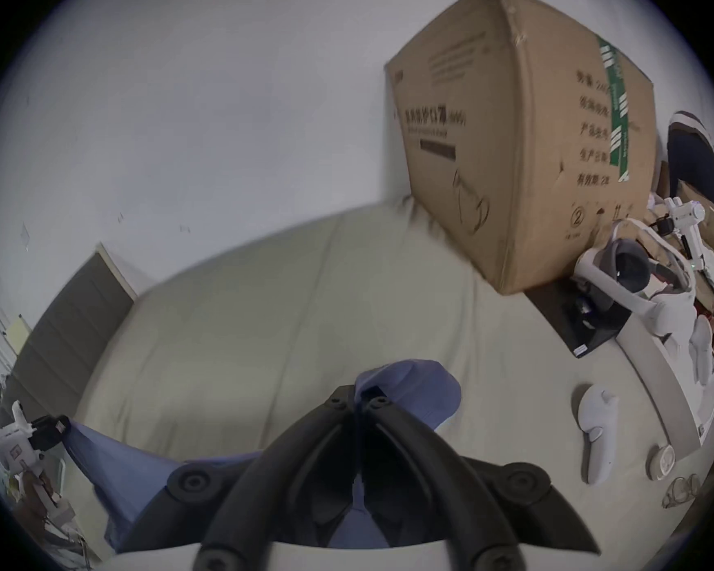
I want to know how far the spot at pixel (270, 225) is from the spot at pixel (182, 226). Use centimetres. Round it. The distance is about 40 cm.
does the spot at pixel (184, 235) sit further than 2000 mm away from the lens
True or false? False
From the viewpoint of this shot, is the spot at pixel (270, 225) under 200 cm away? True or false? True
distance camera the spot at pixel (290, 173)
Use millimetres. Its depth is about 747 mm.
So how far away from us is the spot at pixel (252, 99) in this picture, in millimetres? 559 mm or so.
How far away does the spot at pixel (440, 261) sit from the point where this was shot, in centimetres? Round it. Estimated at 48 cm.
